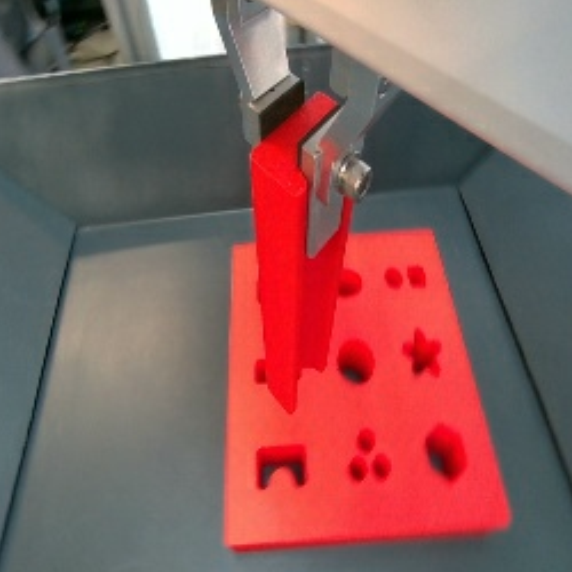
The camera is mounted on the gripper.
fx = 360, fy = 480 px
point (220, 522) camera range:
32.8 cm.
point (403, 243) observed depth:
39.9 cm.
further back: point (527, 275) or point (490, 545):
Point (527, 275).
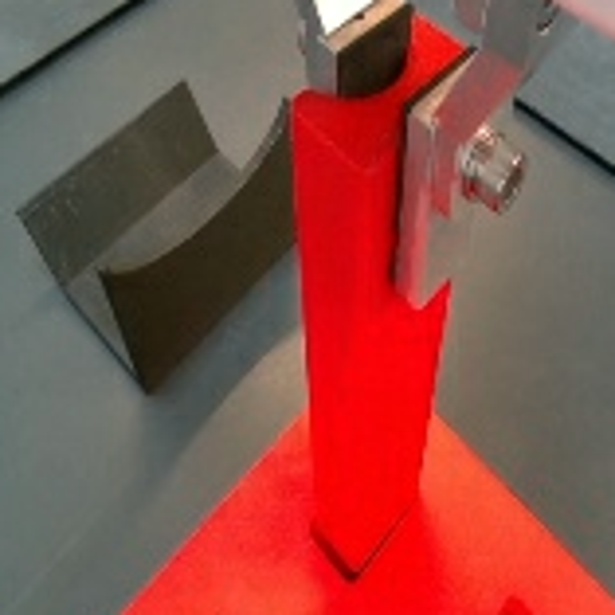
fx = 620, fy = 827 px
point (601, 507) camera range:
28.7 cm.
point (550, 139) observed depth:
41.1 cm.
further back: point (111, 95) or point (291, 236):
Point (111, 95).
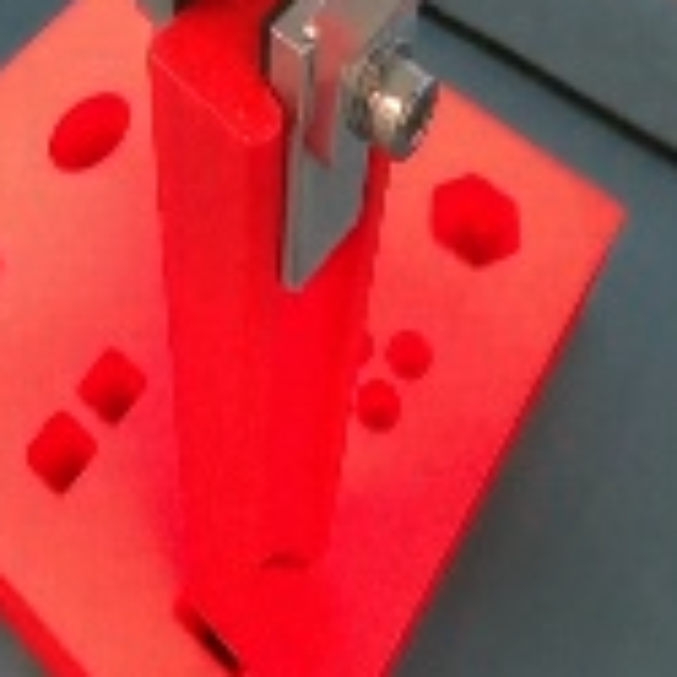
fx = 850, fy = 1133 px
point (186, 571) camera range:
22.7 cm.
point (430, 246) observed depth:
31.9 cm.
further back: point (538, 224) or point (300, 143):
Point (538, 224).
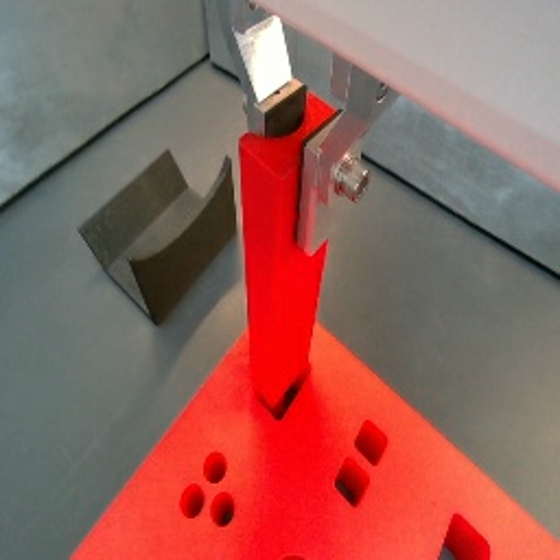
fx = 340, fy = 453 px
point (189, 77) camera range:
51.7 cm.
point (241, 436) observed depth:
23.1 cm.
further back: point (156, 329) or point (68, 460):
Point (156, 329).
